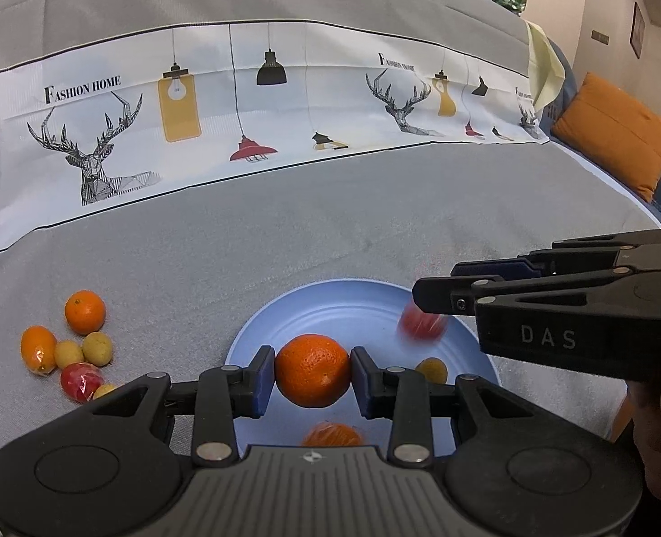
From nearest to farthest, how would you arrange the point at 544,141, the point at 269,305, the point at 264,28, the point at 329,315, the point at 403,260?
the point at 269,305 → the point at 329,315 → the point at 403,260 → the point at 264,28 → the point at 544,141

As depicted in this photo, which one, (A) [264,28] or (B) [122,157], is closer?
(B) [122,157]

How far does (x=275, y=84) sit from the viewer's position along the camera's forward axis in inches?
20.57

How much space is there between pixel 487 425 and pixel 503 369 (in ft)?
0.748

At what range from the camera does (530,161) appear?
721 millimetres

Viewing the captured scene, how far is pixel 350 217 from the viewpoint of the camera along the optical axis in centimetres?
40.6

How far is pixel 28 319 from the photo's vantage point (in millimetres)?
219

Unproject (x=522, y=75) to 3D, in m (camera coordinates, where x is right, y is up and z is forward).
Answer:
(0.666, 0.662, 0.874)

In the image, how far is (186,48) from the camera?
0.416m

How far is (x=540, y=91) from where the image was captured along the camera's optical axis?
941mm

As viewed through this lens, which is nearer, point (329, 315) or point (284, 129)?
point (329, 315)

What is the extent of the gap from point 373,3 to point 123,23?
1.593ft

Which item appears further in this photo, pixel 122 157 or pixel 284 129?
pixel 284 129

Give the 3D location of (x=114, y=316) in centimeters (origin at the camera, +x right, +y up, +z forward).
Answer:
(-18.9, -4.2, 25.0)

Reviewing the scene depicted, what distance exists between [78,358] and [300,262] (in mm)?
225

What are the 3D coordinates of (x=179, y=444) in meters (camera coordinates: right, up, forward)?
(-0.098, -0.116, 0.183)

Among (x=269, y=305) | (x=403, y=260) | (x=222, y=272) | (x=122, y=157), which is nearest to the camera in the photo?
(x=269, y=305)

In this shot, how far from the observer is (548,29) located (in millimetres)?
935

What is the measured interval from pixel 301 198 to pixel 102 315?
0.276 m

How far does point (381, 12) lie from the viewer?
55.3 centimetres

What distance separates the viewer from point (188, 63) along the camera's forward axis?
431mm

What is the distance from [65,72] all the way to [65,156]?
0.136 m

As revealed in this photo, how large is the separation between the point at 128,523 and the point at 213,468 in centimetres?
2.2
